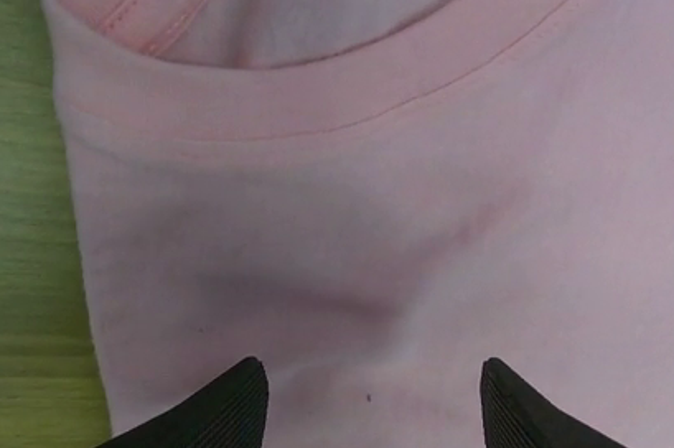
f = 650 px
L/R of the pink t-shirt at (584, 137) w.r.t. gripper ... Right
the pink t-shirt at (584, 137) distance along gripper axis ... 0.057 metres
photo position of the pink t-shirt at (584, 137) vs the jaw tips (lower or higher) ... Higher
